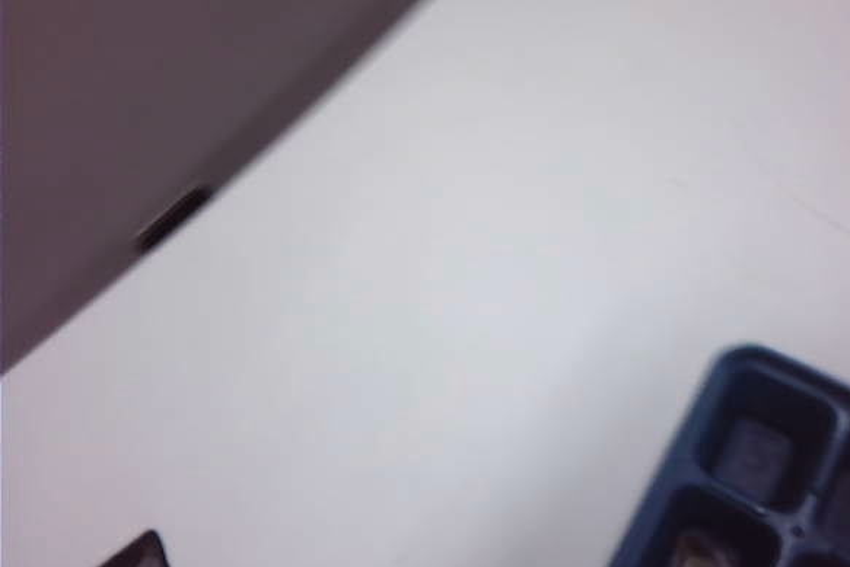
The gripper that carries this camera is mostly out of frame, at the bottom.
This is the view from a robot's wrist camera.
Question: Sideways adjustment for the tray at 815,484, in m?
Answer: right 0.092 meters

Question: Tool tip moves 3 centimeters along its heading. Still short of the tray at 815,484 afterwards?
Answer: yes

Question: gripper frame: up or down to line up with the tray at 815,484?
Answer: down

